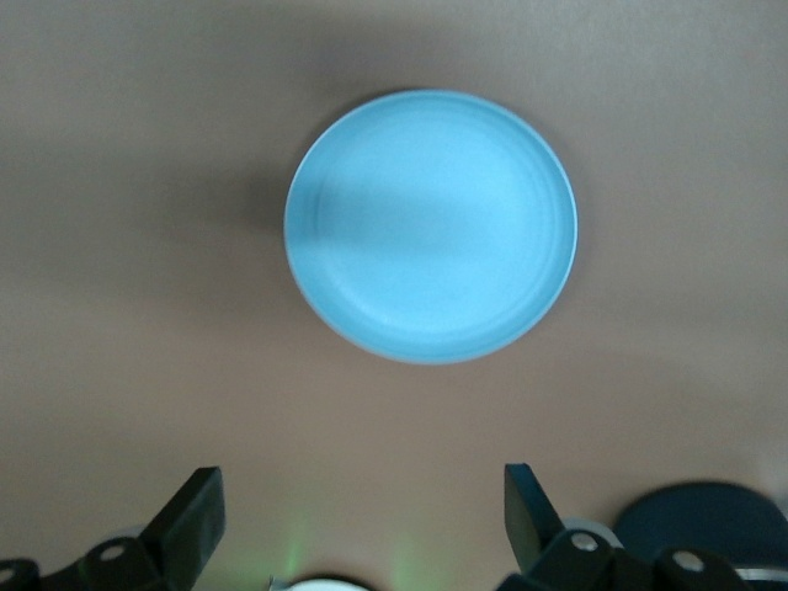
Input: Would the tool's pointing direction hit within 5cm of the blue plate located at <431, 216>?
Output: No
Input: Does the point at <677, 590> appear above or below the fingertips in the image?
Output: Below
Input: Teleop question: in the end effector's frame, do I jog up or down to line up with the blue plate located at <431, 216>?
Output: Up
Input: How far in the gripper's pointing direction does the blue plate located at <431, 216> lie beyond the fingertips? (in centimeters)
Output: 18.5cm
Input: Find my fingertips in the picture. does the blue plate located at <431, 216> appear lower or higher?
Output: Higher
